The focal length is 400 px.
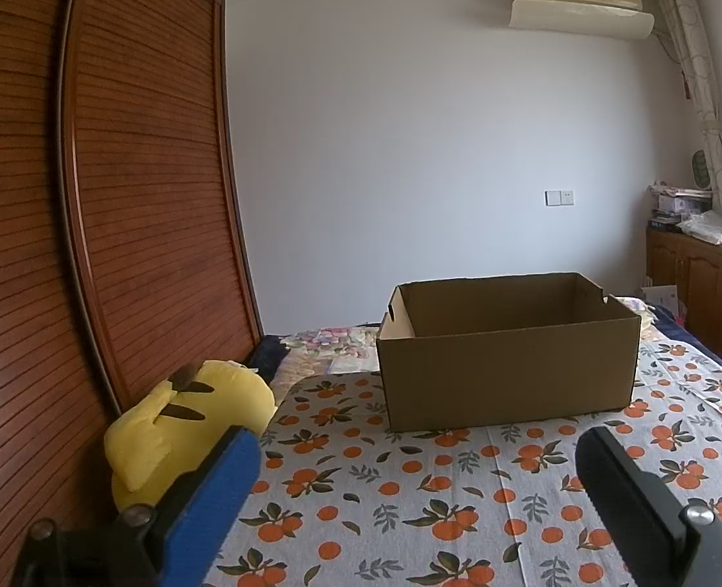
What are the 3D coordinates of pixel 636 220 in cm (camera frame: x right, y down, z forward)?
(162.7, -47.4, 194.7)

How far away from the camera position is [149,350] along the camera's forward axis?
0.800 meters

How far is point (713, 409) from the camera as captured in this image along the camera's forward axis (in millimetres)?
333

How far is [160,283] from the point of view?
0.876 metres

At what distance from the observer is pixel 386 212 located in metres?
2.183

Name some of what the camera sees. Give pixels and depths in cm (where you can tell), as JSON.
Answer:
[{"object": "open brown cardboard box", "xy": [508, 362], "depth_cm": 40.4}, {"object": "yellow plush toy", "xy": [184, 427], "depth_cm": 62.0}, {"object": "orange-print cloth", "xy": [488, 531], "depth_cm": 28.1}, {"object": "brown slatted wardrobe", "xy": [68, 252]}]

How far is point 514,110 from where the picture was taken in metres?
1.924

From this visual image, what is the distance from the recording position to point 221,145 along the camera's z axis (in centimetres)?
120.3

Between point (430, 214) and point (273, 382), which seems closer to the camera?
point (273, 382)

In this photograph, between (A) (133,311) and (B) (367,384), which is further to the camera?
(A) (133,311)

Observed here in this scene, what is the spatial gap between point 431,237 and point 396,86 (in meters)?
0.885

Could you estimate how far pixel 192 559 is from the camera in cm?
6.6

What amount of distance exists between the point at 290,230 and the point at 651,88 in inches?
93.99

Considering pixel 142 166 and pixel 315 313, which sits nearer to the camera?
pixel 142 166

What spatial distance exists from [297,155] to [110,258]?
163.7 centimetres

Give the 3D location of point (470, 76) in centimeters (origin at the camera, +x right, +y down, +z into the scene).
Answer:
(55.8, -121.8, 191.2)

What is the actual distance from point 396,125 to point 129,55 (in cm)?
157.9

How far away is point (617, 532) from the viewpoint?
0.067m
